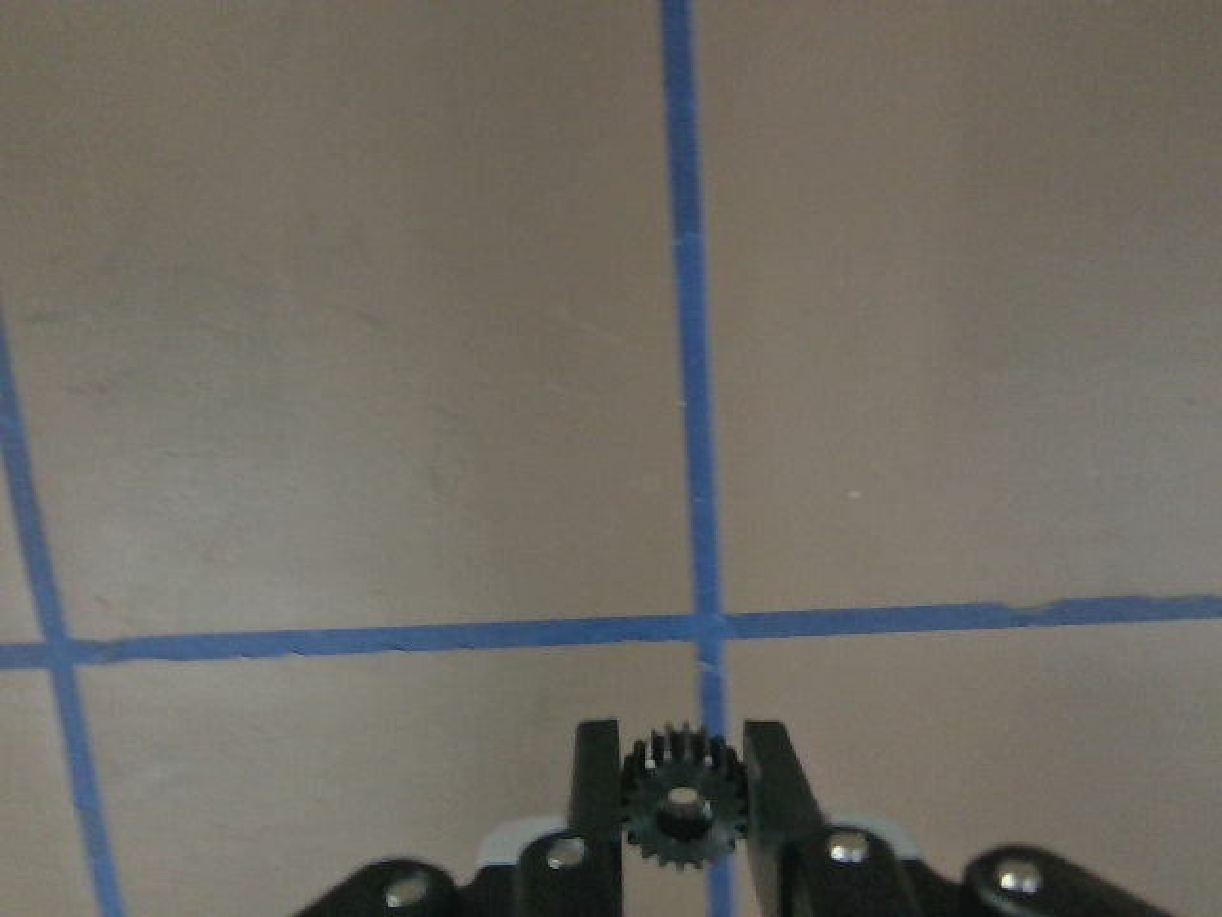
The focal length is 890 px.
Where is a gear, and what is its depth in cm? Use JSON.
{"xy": [684, 778], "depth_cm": 13.8}
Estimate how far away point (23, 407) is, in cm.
30.7
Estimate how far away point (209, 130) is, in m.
0.288
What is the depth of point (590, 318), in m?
0.299
